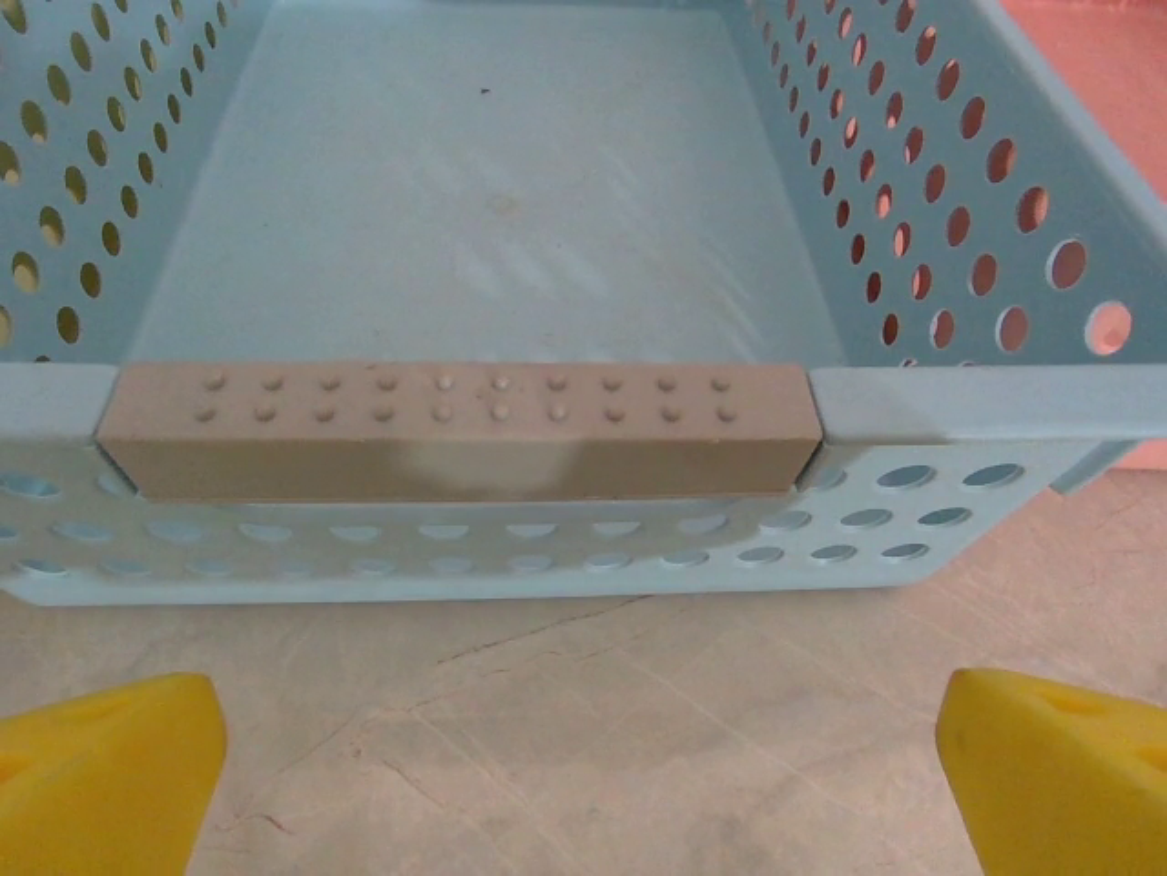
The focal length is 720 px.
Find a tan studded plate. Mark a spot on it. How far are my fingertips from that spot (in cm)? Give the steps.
Where the fingertips would meet: pixel (579, 711), depth ≈ 9.3 cm
Tan studded plate: pixel (458, 429), depth ≈ 8.6 cm
Ahead = object depth − fingertip depth = 8.6 − 9.3 = -0.7 cm
Right of the fingertips ≈ -1.4 cm
Down from the fingertips ≈ -3.6 cm
Total distance = √(ahead² + right² + down²) = √((-0.7)² + (-1.4)² + (-3.6)²) = 3.9 cm
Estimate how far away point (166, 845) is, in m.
0.08
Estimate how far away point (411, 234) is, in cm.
21.9
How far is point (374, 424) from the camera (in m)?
0.09
